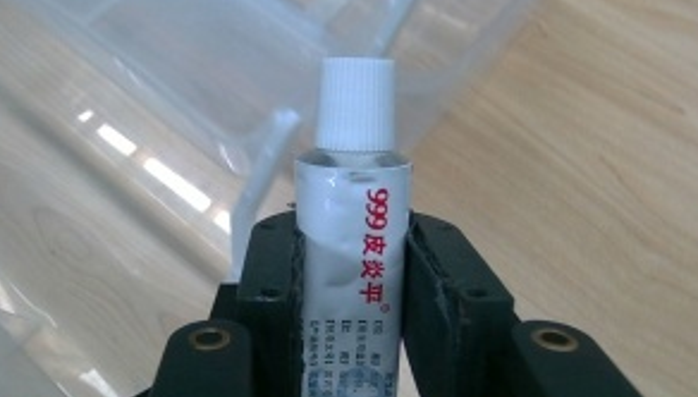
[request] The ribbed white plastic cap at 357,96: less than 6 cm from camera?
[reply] No.
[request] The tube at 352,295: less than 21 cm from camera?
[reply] Yes.
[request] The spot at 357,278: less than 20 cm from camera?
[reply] Yes.
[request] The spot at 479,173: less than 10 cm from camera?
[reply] No.
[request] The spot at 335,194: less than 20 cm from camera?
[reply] Yes.
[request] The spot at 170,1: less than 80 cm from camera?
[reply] Yes.
